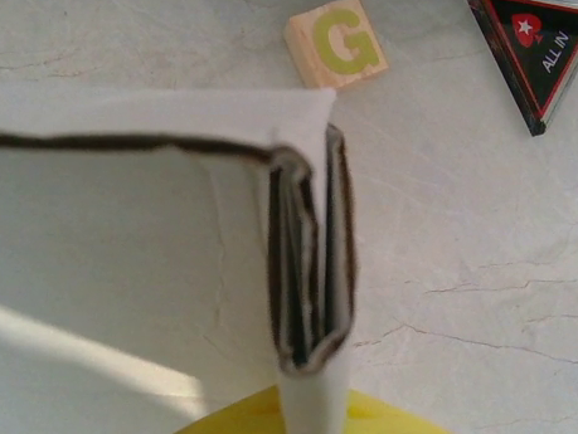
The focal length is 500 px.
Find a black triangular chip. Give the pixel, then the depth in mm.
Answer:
[534,43], 210 mm

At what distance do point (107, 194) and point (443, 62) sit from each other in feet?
0.480

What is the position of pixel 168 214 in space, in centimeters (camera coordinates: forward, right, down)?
(14.6, -3.5, -0.1)

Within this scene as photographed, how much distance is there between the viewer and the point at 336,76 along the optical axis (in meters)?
0.182

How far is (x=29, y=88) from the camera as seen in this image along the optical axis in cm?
16.5

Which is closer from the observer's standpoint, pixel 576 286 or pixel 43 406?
pixel 43 406

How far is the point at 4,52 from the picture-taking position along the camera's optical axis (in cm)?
17.1

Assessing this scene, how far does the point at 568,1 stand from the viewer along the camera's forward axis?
0.706 feet

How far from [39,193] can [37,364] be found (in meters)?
0.053

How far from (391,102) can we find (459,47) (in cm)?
4.1

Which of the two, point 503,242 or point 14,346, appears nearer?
point 14,346

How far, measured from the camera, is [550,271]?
0.703 ft

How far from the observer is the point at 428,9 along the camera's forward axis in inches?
8.18

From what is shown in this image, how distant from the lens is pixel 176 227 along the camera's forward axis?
5.79 inches

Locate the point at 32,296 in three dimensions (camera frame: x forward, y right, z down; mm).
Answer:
(149, -77, 24)

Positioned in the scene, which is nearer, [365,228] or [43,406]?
[43,406]

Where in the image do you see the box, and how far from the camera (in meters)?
(97, 238), 0.147 meters

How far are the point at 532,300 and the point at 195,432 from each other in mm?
184

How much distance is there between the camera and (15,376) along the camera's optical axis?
15.2 cm
